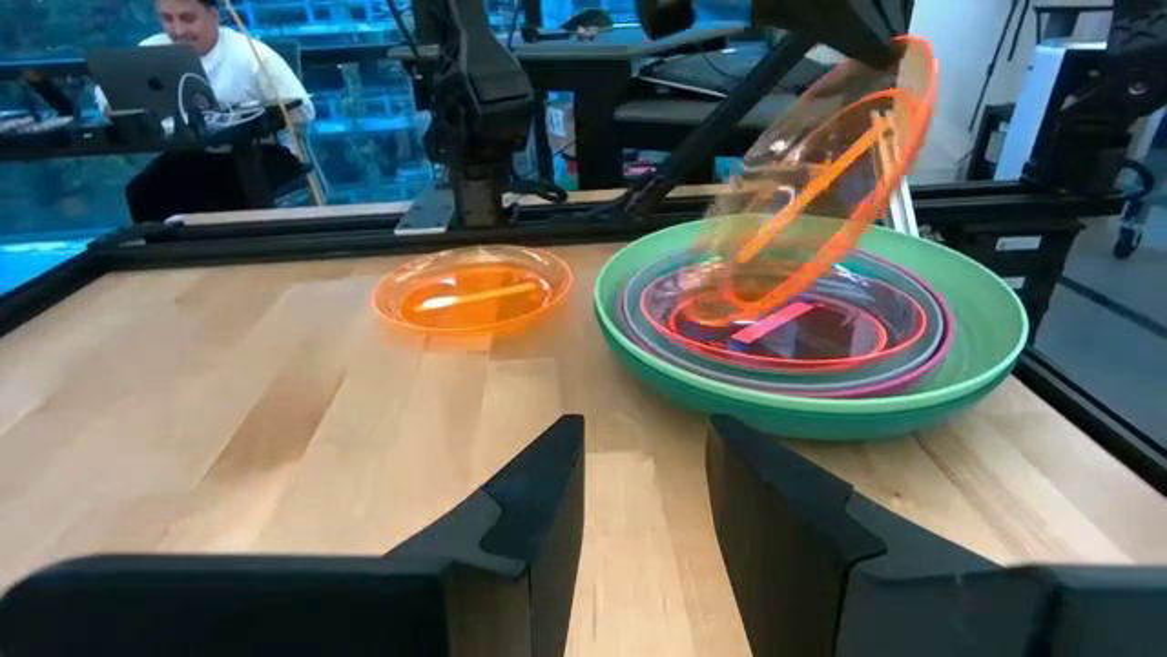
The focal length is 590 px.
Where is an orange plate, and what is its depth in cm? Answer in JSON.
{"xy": [476, 291], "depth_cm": 48.4}
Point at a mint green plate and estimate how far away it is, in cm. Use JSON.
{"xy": [987, 309], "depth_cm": 33.9}
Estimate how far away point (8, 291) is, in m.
0.475
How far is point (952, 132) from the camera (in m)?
2.987
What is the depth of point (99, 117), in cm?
163.2
